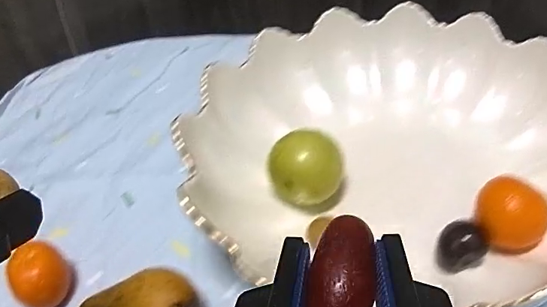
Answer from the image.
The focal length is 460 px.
Query: if the fingers only open to 3 cm, is the green fruit at 306,161 narrow enough for them?
Result: No.
Query: Up or down in the image: which way must the white scalloped bowl at 427,107 move to reach the green fruit at 306,161?
Result: down
Query: Would a person carrying the green fruit at 306,161 over to the white scalloped bowl at 427,107 have to move it toward the right or the left side of the photo?
Result: right
